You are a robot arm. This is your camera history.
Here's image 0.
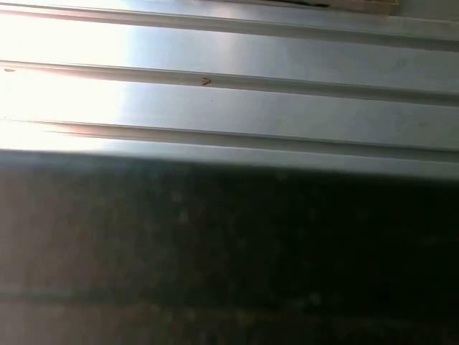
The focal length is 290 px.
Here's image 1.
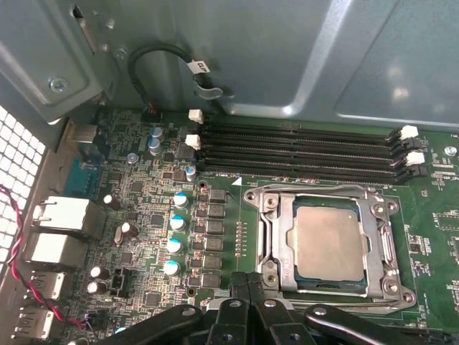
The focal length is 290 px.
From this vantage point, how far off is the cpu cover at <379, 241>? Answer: 17.2 cm
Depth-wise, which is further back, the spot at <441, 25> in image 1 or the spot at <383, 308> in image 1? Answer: the spot at <383, 308> in image 1
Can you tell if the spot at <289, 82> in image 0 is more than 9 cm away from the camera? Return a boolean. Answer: true
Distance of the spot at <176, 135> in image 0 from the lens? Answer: 19.1 cm
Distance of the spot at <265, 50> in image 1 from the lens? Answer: 16.3 cm
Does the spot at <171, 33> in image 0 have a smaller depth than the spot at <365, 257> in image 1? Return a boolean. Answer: false
